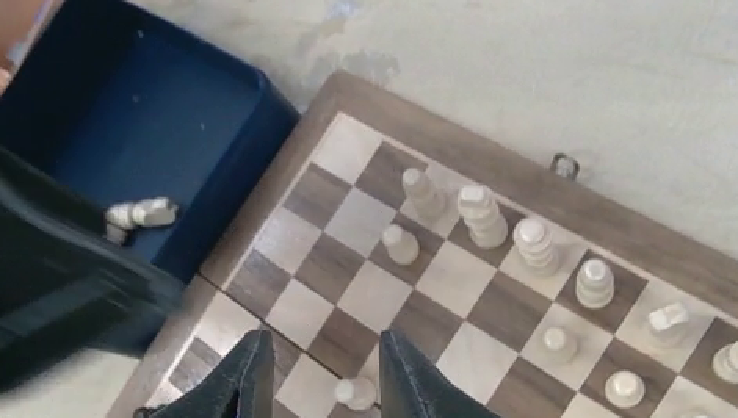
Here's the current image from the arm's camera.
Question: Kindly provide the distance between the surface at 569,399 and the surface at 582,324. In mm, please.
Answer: My estimate is 35 millimetres.

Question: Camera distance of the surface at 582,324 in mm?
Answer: Around 315 millimetres.

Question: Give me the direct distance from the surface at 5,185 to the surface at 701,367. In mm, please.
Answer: I get 277 millimetres.

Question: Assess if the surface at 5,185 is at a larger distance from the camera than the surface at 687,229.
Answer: No.

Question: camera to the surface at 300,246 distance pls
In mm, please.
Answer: It's 373 millimetres away.

